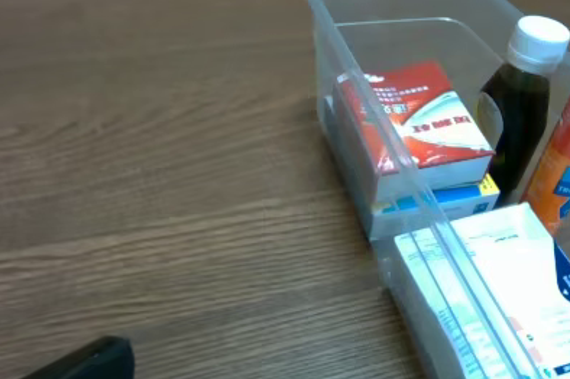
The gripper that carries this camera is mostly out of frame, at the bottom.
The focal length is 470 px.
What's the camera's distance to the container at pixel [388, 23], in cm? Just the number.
34.4
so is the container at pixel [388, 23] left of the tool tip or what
No.
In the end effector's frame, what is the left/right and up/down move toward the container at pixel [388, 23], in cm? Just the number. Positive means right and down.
2.3, -3.6
